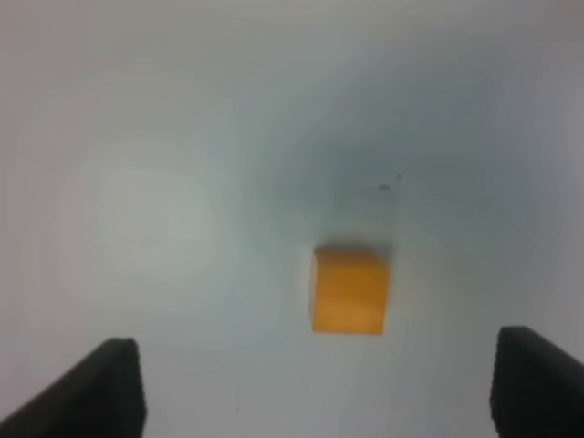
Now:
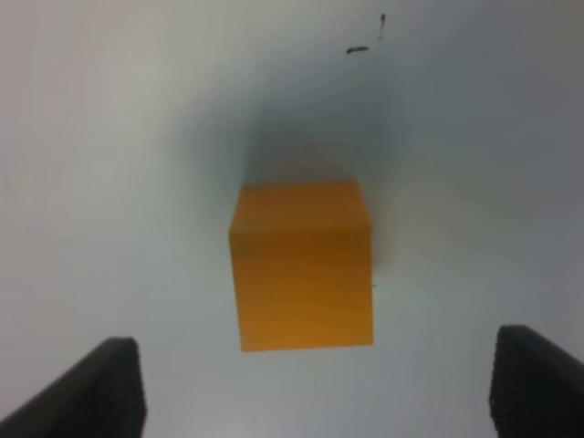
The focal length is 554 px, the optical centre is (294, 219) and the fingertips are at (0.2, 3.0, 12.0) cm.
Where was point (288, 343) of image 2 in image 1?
[338, 328]
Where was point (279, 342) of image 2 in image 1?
[333, 327]
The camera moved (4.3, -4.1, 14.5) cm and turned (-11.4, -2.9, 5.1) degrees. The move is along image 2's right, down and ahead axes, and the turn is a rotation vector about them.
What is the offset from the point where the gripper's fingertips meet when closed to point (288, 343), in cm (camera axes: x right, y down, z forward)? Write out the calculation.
In image 1: (338, 328)
Lens distortion: small
With the camera's turn undone = (338, 328) rotated by (11.4, 2.9, -5.1) degrees = (370, 211)
Shift in y = 211 - 343 = -132 px
Pixels from centre = 211 - 219 = -8 px
Depth = (focal length * move down - pixels from centre * move ahead) / shift = (554 * (-4.1) - (-8) * 14.5) / (-132) = (-2271.4 - (-116)) / (-132) = -2155.4 / (-132) = 16.3 cm
Right of the camera = (x - centre x) * depth / focal length = (288 - 294) * 16.3 / 554 = -0.2 cm
Down from the camera = (y - centre y) * depth / focal length = (343 - 219) * 16.3 / 554 = 3.6 cm
From the fingertips = (right, down, depth) - fingertips = (-0.2, 3.6, 16.3) - (0.2, 3.0, 12.0) = (-0.4, 0.6, 4.3) cm
Would closing now pinch that exact spot? no
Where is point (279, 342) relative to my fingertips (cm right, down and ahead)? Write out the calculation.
In image 1: (333, 327)
Lens distortion: small
With the camera's turn undone = (333, 327) rotated by (11.4, 2.9, -5.1) degrees = (365, 211)
Shift in y = 211 - 342 = -131 px
Pixels from centre = 211 - 219 = -8 px
Depth = (focal length * move down - pixels from centre * move ahead) / shift = (554 * (-4.1) - (-8) * 14.5) / (-131) = (-2271.4 - (-116)) / (-131) = -2155.4 / (-131) = 16.5 cm
Right of the camera = (x - centre x) * depth / focal length = (279 - 294) * 16.5 / 554 = -0.4 cm
Down from the camera = (y - centre y) * depth / focal length = (342 - 219) * 16.5 / 554 = 3.7 cm
From the fingertips = (right, down, depth) - fingertips = (-0.4, 3.7, 16.5) - (0.2, 3.0, 12.0) = (-0.6, 0.7, 4.5) cm
Would closing now pinch that exact spot? no
